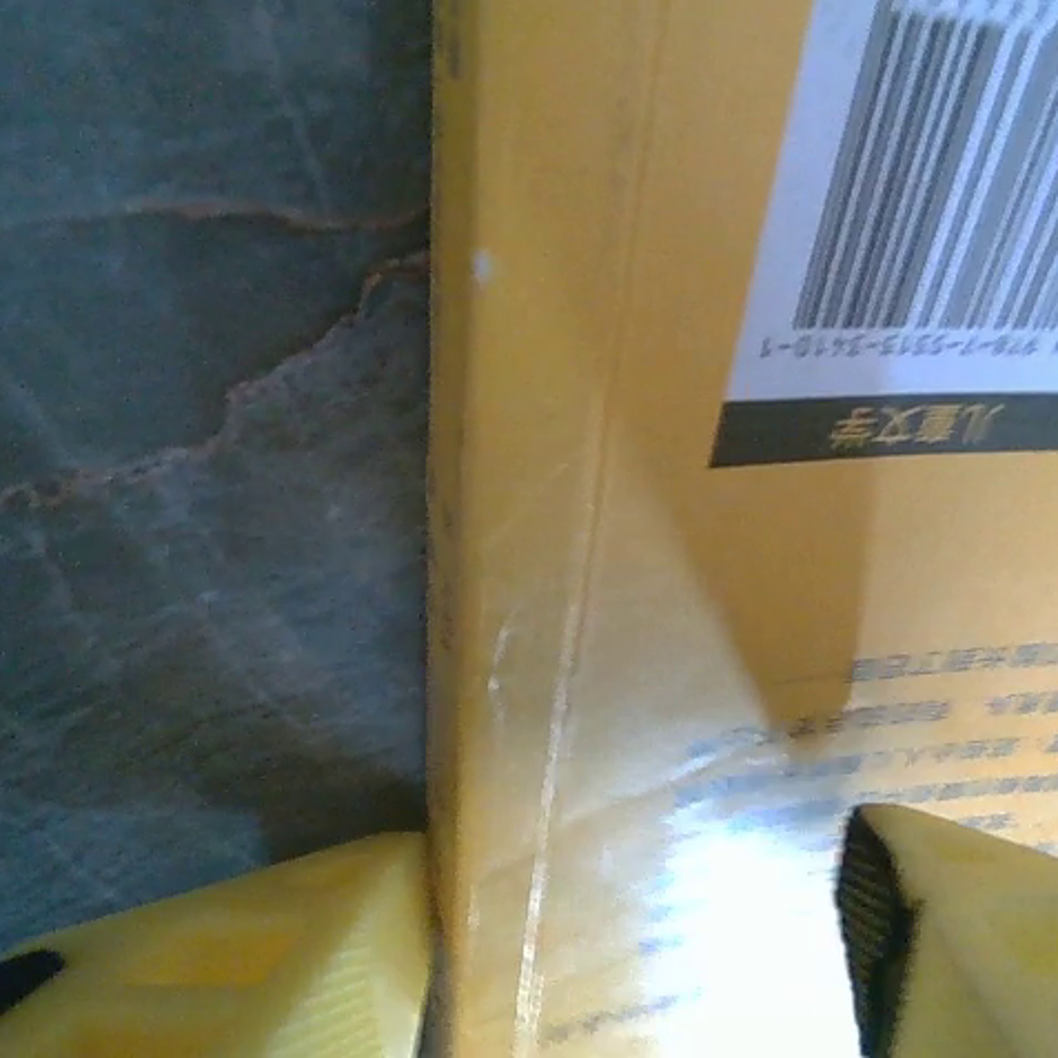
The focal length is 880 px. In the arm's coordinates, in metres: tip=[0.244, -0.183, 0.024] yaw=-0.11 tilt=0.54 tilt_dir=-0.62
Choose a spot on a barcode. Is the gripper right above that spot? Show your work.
Barcode: pixel (994, 171)
Spot straight below the gripper: (622, 821)
Gap right in the picture ≈ 0.035 m
Gap up in the picture ≈ 0.063 m
Picture right, in the arm's axes = (cos(yaw), sin(yaw)) = (cos(-0.11), sin(-0.11)) = (0.994, -0.110)
Picture up, in the arm's axes = (-sin(yaw), cos(yaw)) = (0.110, 0.994)
Move = gap right × picture right + gap up × picture up = 0.035 × (0.994, -0.110) + 0.063 × (0.110, 0.994) = (0.042, 0.059) m
Target = tip + move = (0.244, -0.183) + (0.042, 0.059) = (0.286, -0.124) m
Distance to move = √(0.042² + 0.059²) = 0.072 m
Lined up (within 0.02 m)? 0.072 ≥ 0.02, so no
